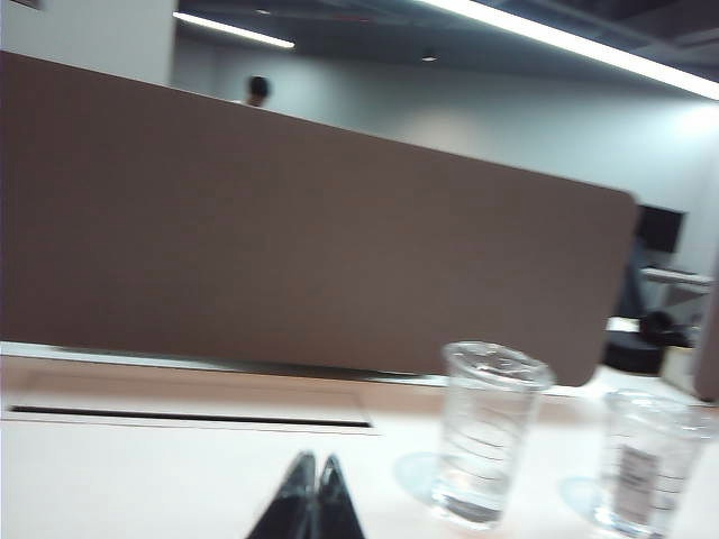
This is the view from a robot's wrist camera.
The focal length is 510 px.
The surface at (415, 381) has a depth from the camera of 81 cm.
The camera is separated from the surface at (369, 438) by 60 cm.
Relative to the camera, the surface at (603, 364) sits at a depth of 111 cm.
